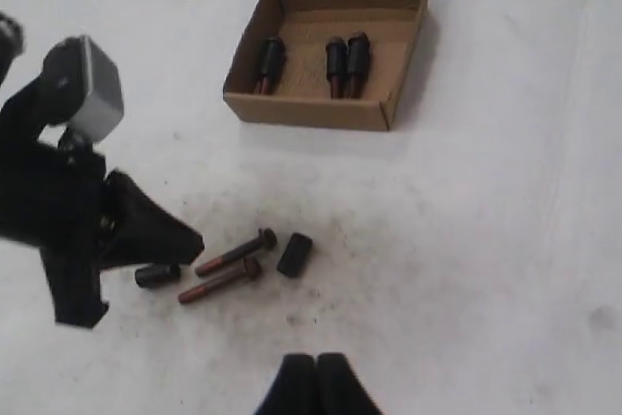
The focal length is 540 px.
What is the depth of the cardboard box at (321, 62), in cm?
51.5
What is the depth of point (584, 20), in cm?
46.8
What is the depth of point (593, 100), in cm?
43.3
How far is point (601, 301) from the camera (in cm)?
36.6
